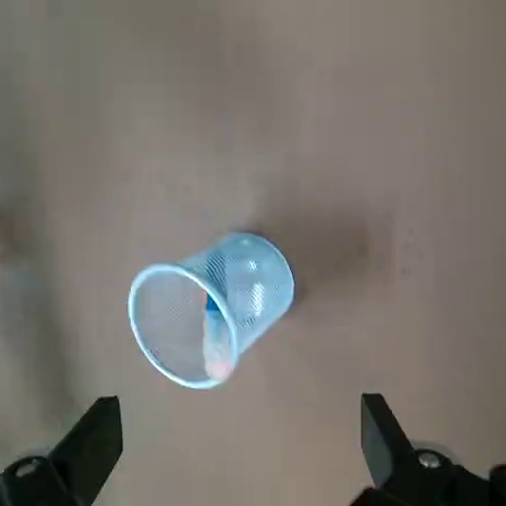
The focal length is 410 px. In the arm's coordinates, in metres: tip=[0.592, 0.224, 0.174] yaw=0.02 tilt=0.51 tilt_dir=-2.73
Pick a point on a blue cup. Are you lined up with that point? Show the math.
Blue cup: at (211, 310)
Going straight down, the gripper lands at: (364, 265)
Error right in the picture ≈ -0.075 m
Error up in the picture ≈ -0.013 m
Picture right, in the arm's axes = (cos(yaw), sin(yaw)) = (cos(0.02), sin(0.02)) = (1.000, 0.020)
Picture up, in the arm's axes = (-sin(yaw), cos(yaw)) = (-0.020, 1.000)
Move = error right × picture right + error up × picture up = -0.075 × (1.000, 0.020) + (-0.013) × (-0.020, 1.000) = (-0.075, -0.014) m
New position = tip + move = (0.592, 0.224) + (-0.075, -0.014) = (0.517, 0.210) m
Distance to move = √((-0.075)² + (-0.014)²) = 0.076 m
Lined up (within 0.02 m)? 0.076 ≥ 0.02, so no
